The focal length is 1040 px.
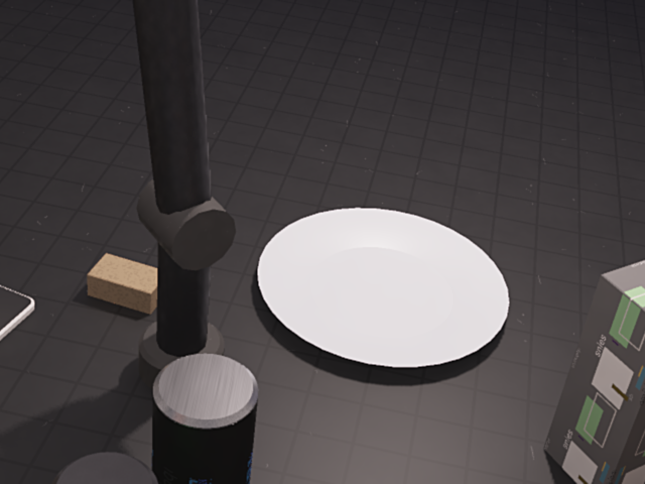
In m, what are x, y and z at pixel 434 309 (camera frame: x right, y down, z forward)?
(0.108, 0.064, 0.999)

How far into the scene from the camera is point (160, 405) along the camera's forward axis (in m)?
0.716

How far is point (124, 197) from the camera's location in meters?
1.103

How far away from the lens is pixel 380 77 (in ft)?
4.571

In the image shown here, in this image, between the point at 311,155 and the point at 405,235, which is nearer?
the point at 405,235

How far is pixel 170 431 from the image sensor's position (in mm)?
716

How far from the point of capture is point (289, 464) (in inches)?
32.56

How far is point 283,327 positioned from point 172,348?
5.30 inches

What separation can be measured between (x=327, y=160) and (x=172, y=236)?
0.458 metres

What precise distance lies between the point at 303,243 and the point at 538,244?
258mm

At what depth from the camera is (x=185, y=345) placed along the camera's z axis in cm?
85.6

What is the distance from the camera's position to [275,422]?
2.827 ft

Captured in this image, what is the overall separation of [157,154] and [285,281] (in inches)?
11.03

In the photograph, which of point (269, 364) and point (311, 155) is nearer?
point (269, 364)

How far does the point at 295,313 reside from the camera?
959 mm

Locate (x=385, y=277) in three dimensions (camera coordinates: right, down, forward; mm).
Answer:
(62, 35, 1030)

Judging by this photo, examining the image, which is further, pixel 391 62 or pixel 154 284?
pixel 391 62
